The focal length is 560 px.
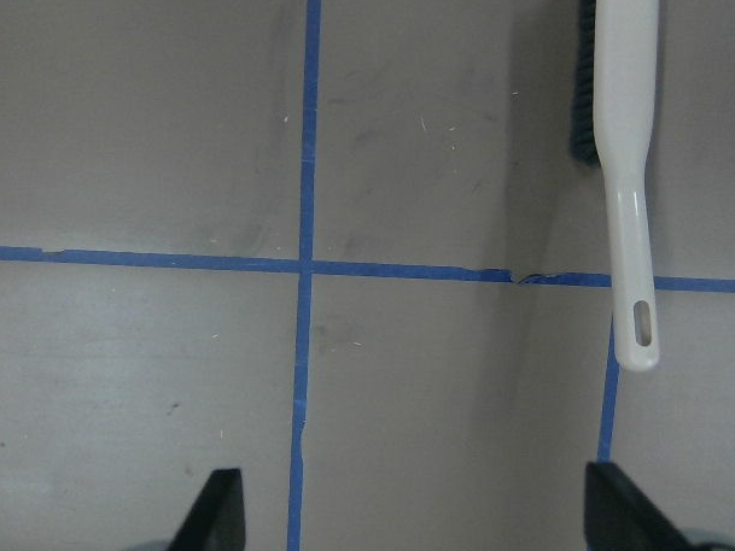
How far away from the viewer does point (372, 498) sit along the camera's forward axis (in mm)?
434

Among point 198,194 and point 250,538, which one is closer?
point 198,194

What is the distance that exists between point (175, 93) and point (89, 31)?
71 mm

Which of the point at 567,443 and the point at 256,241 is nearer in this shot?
the point at 256,241

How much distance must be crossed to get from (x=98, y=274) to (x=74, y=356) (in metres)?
0.064

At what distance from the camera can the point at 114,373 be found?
415mm

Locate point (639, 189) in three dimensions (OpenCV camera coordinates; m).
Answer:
(0.172, -0.054, 0.354)

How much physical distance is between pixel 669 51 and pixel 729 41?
0.045 metres

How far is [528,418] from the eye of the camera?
431 mm

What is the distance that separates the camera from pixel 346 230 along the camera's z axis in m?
0.410

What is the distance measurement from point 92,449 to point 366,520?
0.216m

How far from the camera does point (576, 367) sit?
0.428 metres

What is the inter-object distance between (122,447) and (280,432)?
4.71 inches

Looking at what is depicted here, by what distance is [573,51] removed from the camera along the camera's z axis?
0.401 m

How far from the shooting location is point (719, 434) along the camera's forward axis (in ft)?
1.439

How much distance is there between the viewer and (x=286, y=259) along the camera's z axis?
1.346 ft

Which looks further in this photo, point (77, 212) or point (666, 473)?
point (666, 473)

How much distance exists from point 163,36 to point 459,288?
10.86 inches

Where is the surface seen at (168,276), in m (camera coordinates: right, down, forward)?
(-0.145, 0.001, 0.409)

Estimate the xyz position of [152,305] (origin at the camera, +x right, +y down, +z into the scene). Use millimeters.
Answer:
(-157, 22, 411)

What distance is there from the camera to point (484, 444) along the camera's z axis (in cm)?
43.2
